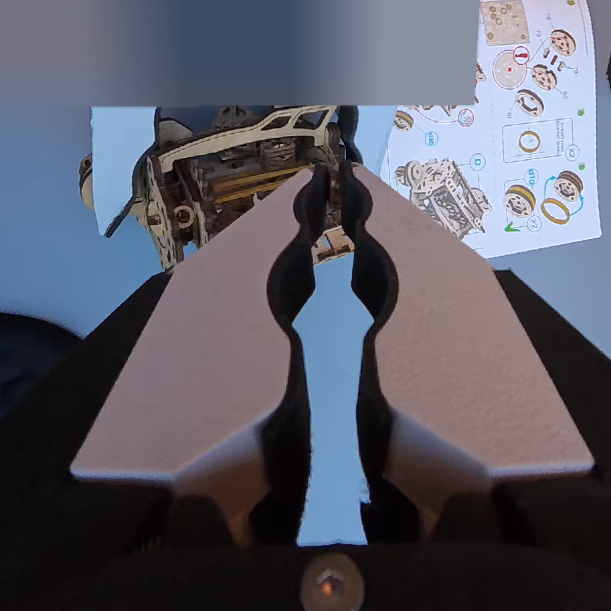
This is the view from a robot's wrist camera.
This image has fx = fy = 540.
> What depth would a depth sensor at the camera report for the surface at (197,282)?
9.6 cm
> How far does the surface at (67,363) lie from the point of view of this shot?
8.4 cm
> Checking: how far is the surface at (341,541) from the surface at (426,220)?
27.0 cm
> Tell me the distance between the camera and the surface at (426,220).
10.7 cm
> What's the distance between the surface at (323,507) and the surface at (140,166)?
21.9 cm
